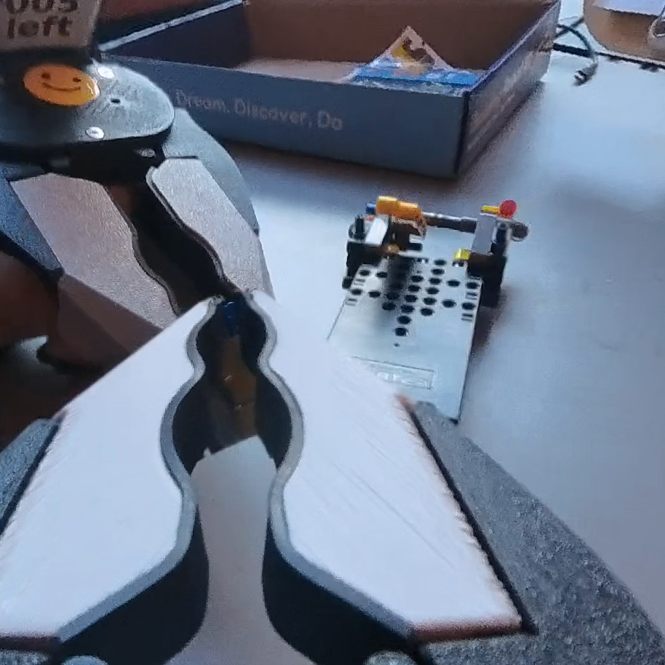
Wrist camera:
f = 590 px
From this vantage point, how far off is pixel 400,244, in centimetres? Answer in a sentence.
Answer: Relative to the camera, pixel 400,244 sits at a depth of 33.3 cm.
Out of pixel 451,107 and the perforated plate at 425,284, which is closer in? Answer in a sentence.
Answer: Weighing pixel 451,107 against the perforated plate at 425,284 for camera distance, the nearer is the perforated plate at 425,284.
Say whether pixel 217,188 sits closer to the lens than pixel 62,417 does. Yes or no?
Answer: No.
